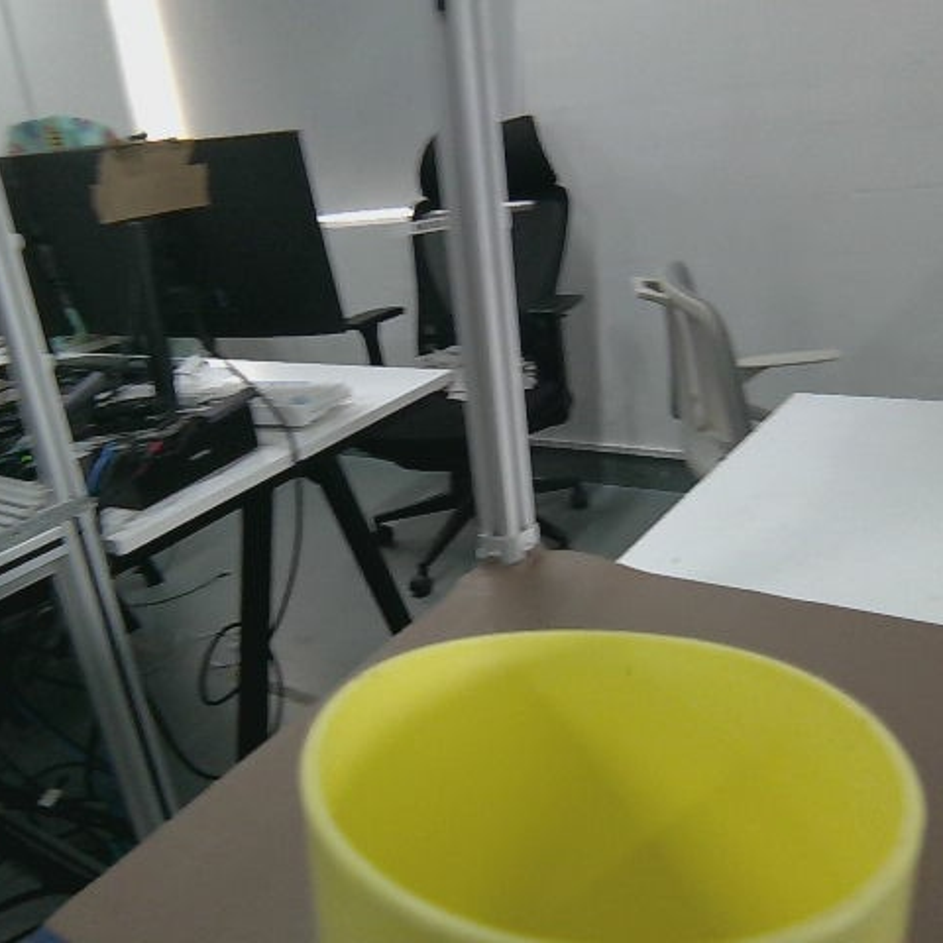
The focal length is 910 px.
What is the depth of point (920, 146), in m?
2.156
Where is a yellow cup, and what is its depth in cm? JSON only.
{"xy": [519, 786], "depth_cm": 14.5}
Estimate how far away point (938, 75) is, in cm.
208.2
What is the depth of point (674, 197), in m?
2.518
